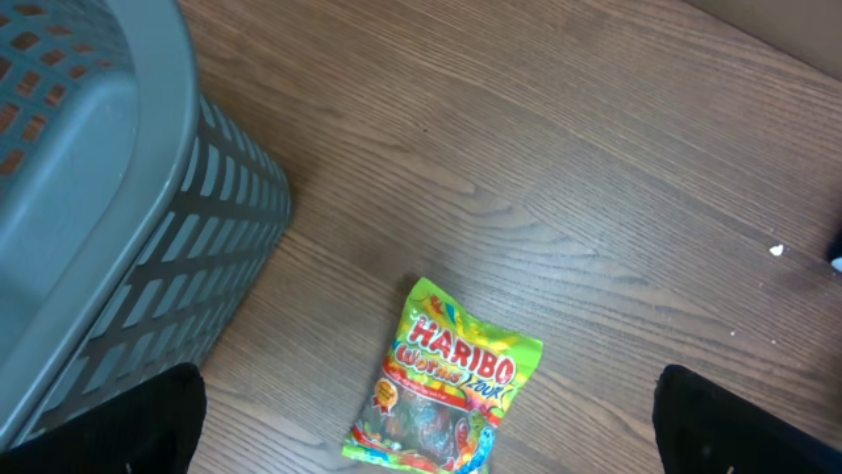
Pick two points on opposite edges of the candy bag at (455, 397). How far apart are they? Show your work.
Physical span: about 12.2 cm
Opposite edges: (383, 366), (502, 418)
Apparent span = sqrt((502 - 383)^2 + (418 - 366)^2) = 130 px
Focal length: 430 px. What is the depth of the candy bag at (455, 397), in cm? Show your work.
Distance = focal length * physical span / apparent span = 430 * 12.2 / 130 = 40.4 cm
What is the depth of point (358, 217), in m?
0.41
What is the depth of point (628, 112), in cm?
40.8
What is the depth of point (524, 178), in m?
0.41
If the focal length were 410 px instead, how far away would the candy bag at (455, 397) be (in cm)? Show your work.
Distance = focal length * physical span / apparent span = 410 * 12.2 / 130 = 38.5 cm
